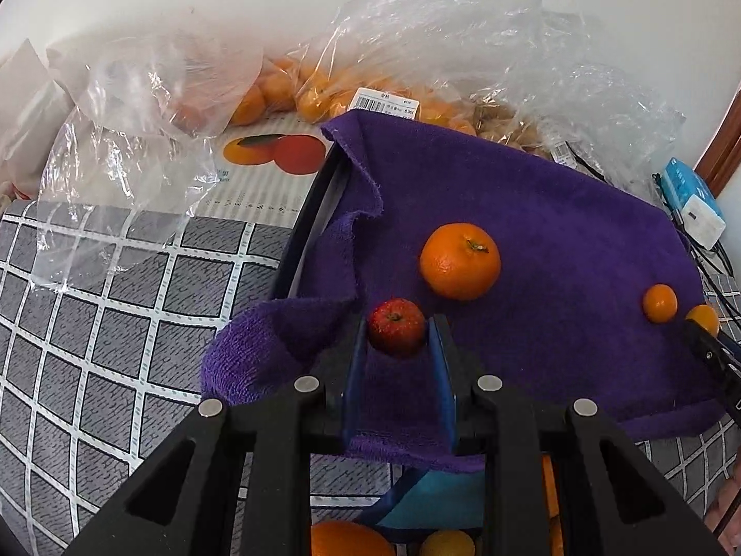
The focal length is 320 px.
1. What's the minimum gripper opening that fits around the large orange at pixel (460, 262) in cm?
4.0 cm
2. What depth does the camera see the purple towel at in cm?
17.4 cm
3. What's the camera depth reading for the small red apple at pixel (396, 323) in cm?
11.2 cm
